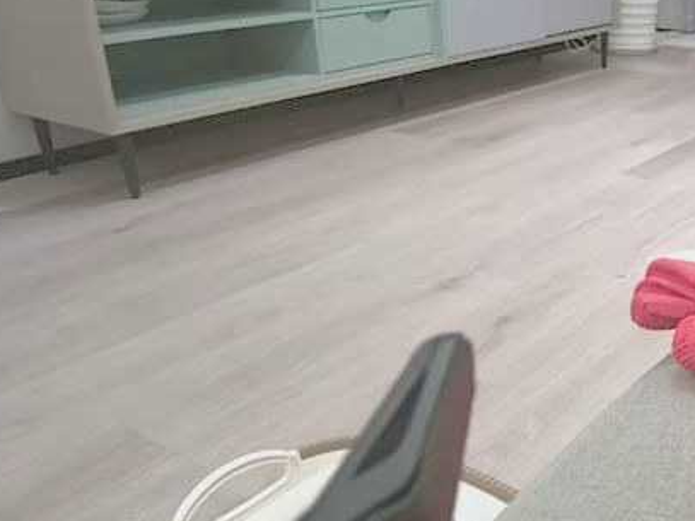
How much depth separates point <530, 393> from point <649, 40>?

2.29 m

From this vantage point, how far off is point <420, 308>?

1.35 m

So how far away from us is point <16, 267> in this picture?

1.69 m

